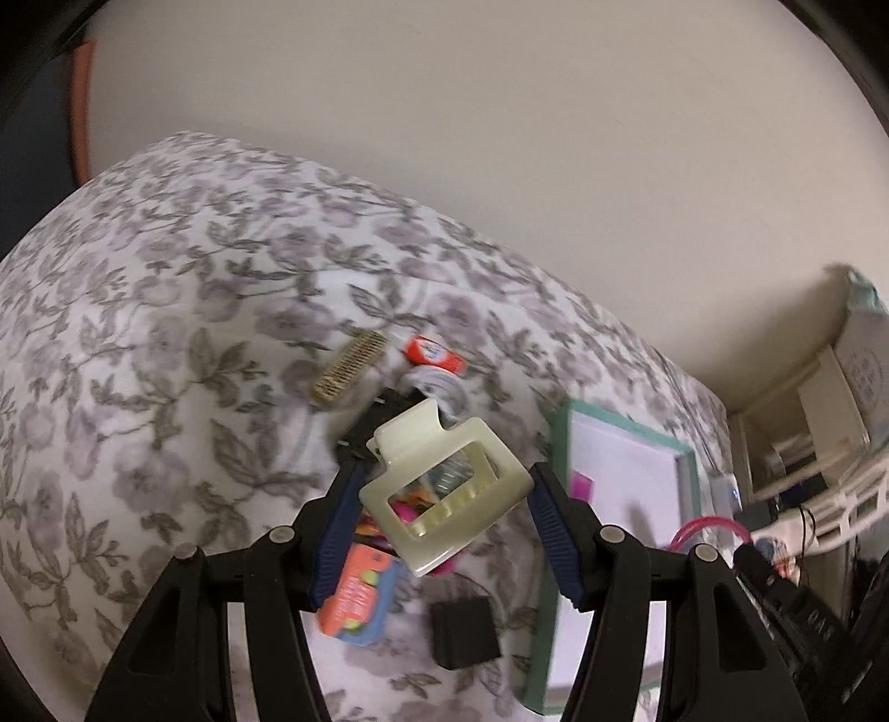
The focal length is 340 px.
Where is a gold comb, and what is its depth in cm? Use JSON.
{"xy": [350, 371], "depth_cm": 26.5}
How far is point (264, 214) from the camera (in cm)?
34.3
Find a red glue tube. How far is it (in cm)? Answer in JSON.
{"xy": [433, 352], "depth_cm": 30.0}
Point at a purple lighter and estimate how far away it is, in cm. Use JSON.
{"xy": [581, 489], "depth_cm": 29.1}
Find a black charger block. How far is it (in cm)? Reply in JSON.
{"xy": [464, 633], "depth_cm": 17.9}
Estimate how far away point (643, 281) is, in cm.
44.4
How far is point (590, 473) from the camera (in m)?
0.31
